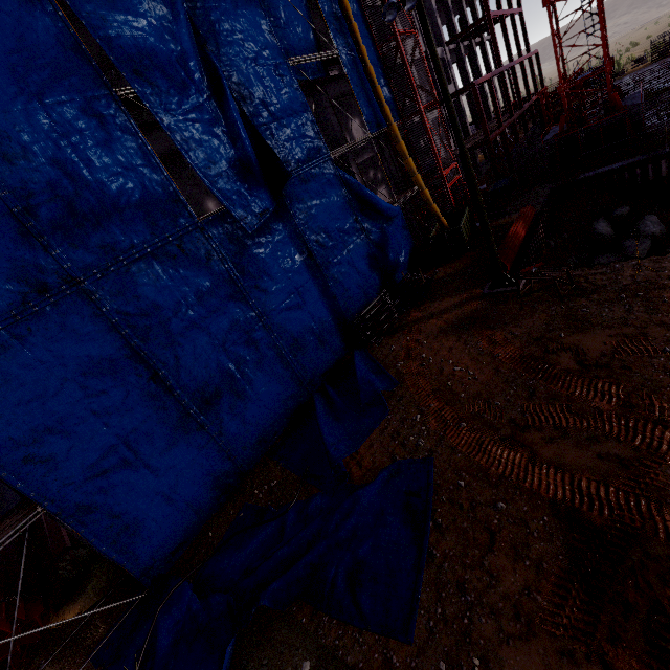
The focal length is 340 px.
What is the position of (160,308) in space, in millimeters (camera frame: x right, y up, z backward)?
(-5333, 817, -10250)

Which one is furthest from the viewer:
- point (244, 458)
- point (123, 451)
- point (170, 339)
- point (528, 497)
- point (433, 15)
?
point (433, 15)

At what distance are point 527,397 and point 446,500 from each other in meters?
3.68

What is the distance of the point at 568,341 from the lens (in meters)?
10.1

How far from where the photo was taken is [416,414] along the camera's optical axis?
1060 centimetres

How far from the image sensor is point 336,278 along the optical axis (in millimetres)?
15812

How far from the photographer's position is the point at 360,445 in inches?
415

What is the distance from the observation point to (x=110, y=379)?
923 cm

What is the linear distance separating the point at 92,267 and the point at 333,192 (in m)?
10.7

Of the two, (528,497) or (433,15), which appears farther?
(433,15)

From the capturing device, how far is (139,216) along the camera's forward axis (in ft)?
32.7

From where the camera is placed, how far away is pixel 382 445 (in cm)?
1016

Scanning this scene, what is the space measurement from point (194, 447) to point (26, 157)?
890 cm

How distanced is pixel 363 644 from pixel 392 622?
65 cm

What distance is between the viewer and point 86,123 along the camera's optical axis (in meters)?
9.16

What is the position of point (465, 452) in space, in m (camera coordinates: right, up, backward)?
(3.35, -3.03, -8.61)

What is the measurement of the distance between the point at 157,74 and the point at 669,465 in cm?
1629

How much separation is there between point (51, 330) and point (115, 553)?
20.3ft

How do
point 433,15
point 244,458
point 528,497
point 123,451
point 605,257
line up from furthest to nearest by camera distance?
point 433,15 → point 605,257 → point 244,458 → point 123,451 → point 528,497

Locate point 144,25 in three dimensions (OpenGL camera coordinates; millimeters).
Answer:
(-5725, 9321, -10094)

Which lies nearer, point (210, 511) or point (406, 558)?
point (406, 558)

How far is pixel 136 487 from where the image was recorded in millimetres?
9539

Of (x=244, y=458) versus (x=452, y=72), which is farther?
(x=452, y=72)
